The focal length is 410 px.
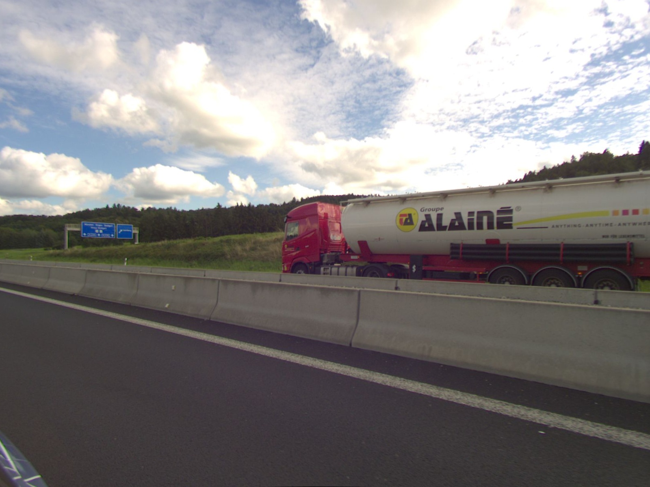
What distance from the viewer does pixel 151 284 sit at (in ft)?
32.8

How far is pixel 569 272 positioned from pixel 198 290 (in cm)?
1032

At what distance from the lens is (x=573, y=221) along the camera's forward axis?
11783 millimetres

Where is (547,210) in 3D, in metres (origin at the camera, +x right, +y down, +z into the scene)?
(6.78, -0.96, 12.40)

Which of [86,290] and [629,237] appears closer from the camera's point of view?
[629,237]

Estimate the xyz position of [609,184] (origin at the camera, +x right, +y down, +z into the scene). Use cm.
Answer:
(808, -163, 1158)

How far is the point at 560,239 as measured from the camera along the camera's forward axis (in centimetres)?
1211

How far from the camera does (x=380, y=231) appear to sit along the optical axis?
677 inches

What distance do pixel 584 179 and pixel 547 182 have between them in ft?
3.16

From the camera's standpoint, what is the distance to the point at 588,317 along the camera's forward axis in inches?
166

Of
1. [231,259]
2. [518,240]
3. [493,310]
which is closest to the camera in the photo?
[493,310]

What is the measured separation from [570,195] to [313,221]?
10.2 meters

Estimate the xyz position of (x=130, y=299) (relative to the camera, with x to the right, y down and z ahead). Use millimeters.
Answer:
(-5025, 1398, 10410)

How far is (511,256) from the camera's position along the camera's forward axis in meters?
12.8

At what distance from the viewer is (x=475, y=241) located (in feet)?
45.1

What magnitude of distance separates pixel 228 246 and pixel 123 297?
106 ft

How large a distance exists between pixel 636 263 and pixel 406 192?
748cm

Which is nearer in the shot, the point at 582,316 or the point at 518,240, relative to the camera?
the point at 582,316

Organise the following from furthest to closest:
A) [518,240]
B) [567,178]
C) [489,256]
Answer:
[489,256] > [518,240] > [567,178]

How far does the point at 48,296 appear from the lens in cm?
1310

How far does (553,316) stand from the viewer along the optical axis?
443 cm

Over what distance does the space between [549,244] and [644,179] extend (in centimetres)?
282

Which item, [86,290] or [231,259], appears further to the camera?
[231,259]
